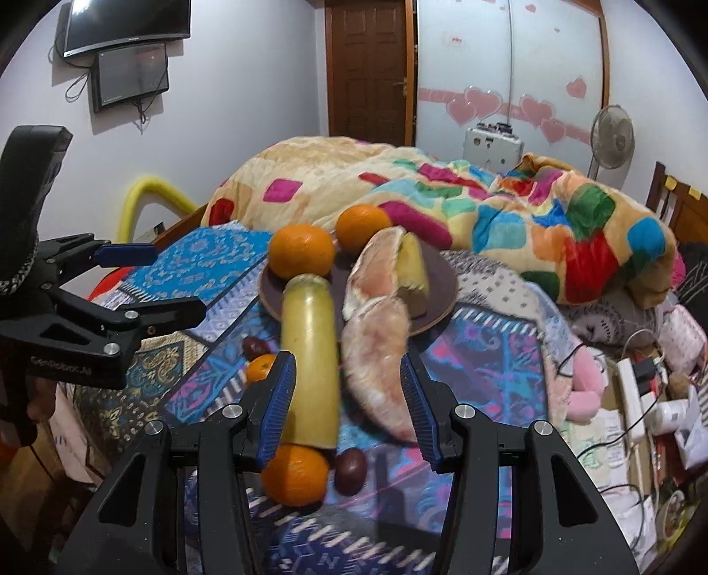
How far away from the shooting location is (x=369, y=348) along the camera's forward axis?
169 mm

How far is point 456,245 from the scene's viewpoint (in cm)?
47.0

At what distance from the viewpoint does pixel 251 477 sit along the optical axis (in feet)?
0.422

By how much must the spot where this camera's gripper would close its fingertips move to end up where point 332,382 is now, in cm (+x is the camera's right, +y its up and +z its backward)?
(-0.9, -1.5, -2.2)

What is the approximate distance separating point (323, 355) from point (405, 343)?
56 mm

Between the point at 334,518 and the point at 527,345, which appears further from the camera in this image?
the point at 527,345

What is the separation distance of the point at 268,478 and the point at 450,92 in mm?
2168

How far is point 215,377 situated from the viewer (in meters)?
0.191

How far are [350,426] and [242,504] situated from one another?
128 mm

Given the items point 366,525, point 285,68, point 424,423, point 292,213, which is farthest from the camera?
point 285,68

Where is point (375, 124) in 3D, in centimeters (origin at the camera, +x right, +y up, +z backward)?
(28.6, 163.8, -229.1)

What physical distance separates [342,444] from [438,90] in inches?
83.91

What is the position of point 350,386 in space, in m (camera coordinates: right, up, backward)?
(0.003, -0.056, -0.159)

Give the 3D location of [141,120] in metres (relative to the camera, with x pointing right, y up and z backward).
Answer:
(-0.969, 0.824, -0.823)

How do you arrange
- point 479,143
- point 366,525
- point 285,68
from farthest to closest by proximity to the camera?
point 285,68 > point 479,143 > point 366,525

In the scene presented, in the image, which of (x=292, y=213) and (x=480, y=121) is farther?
(x=480, y=121)

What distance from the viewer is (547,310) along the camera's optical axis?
36.9 cm

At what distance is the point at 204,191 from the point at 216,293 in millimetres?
1441

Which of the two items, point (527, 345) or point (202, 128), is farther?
point (202, 128)

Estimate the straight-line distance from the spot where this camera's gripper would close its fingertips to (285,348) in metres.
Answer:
0.050

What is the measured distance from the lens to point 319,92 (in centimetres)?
223.8

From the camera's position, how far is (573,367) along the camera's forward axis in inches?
13.35

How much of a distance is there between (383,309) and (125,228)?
1.316 meters

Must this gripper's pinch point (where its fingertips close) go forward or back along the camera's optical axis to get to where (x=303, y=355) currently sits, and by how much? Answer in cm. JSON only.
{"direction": "forward", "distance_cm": 2.6}

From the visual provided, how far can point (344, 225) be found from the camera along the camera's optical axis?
0.953 feet

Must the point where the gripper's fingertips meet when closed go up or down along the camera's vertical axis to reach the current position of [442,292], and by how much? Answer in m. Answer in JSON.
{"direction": "up", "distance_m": 0.037}

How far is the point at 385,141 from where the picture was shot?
2.357 metres
